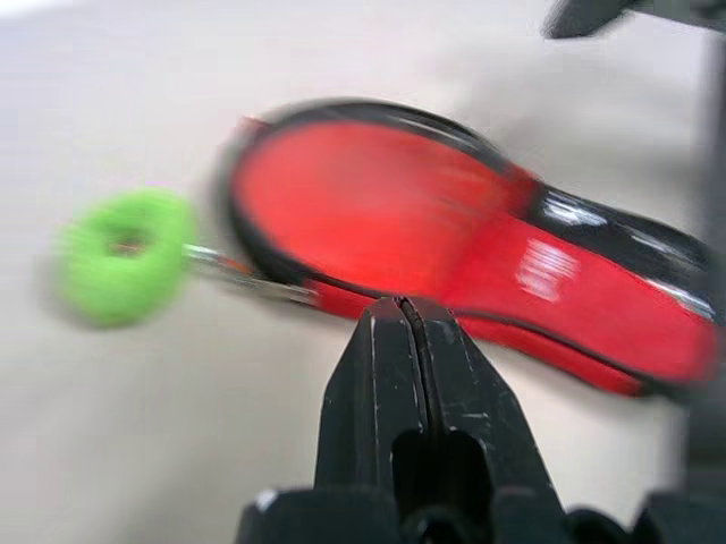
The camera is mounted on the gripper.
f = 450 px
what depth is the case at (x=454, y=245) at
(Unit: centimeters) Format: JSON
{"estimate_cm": 23.5}
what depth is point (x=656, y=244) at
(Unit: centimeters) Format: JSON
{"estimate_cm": 24.3}
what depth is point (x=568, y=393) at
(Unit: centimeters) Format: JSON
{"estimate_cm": 20.8}
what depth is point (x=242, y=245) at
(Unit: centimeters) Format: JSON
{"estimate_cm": 22.8}
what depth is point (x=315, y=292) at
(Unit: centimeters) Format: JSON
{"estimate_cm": 21.2}
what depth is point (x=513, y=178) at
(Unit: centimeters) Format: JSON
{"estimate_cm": 28.0}
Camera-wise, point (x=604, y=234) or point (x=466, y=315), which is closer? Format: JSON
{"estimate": "point (x=466, y=315)"}
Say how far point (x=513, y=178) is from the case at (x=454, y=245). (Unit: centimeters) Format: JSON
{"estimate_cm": 7.8}
